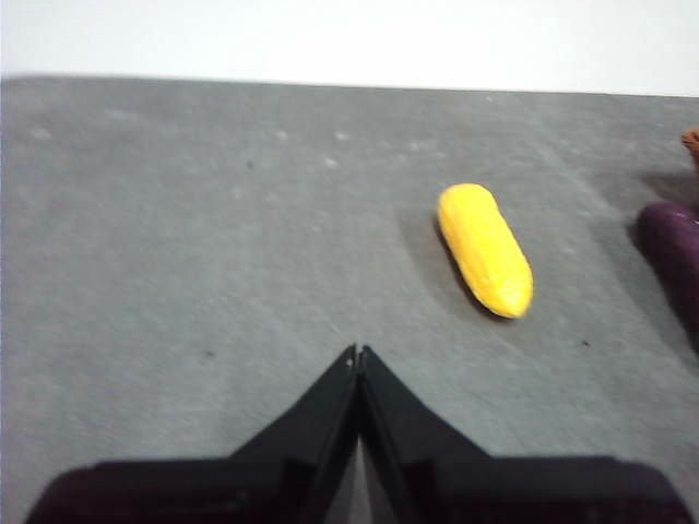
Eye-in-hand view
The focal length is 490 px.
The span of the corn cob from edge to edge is 1.7 in.
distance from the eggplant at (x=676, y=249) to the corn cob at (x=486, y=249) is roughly 5.6 in
